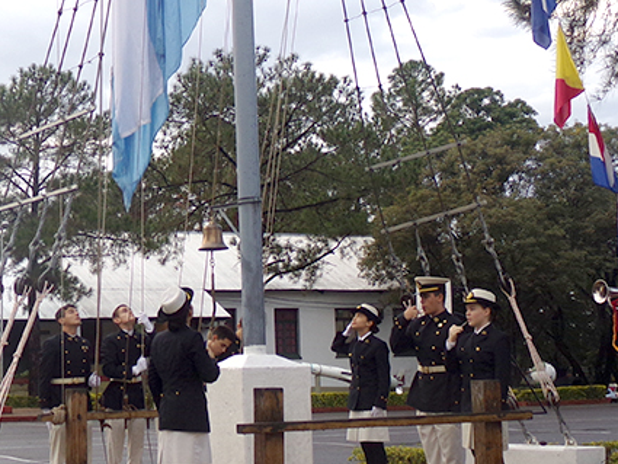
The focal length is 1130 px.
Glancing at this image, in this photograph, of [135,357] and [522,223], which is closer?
[135,357]

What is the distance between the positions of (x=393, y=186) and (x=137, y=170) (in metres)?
21.2

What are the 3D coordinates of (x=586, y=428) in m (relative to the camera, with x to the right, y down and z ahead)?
(5.91, 4.20, 24.82)

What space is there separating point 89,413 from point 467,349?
11.2 feet

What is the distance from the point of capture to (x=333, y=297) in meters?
41.8

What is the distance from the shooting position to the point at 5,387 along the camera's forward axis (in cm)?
839

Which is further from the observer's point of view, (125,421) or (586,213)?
(586,213)

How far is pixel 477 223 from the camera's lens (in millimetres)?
35334

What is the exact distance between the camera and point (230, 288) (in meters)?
39.2

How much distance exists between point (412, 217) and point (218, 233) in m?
26.3

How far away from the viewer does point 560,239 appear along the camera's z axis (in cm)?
3750

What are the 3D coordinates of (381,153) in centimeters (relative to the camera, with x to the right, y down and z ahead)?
(207, -226, 3282)

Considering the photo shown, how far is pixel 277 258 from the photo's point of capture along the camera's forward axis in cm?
3296

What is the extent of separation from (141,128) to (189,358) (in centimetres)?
190

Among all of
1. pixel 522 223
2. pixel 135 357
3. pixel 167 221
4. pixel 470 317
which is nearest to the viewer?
pixel 470 317

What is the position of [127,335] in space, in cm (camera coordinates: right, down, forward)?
(-191, 109, 1179)

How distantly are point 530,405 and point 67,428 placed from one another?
90.9 ft

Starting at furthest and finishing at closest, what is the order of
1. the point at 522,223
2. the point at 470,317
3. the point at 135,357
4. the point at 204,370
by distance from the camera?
the point at 522,223, the point at 135,357, the point at 470,317, the point at 204,370

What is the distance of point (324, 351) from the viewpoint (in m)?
41.6

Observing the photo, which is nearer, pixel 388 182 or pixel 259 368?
pixel 259 368

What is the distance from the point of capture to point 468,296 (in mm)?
10073

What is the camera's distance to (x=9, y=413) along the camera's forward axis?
30904 millimetres

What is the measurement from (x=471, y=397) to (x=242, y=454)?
1.86 meters
